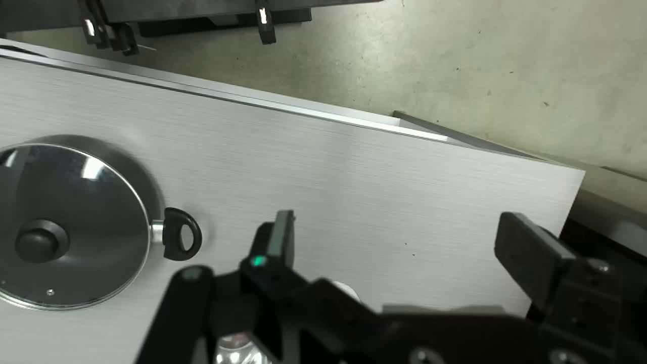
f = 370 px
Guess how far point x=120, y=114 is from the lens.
around 22.6 inches
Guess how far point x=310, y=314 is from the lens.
around 3.4 inches
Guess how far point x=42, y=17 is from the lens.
around 18.1 inches
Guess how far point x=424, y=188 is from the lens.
around 27.2 inches
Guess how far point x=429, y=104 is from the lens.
around 62.9 inches
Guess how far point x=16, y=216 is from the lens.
around 19.5 inches
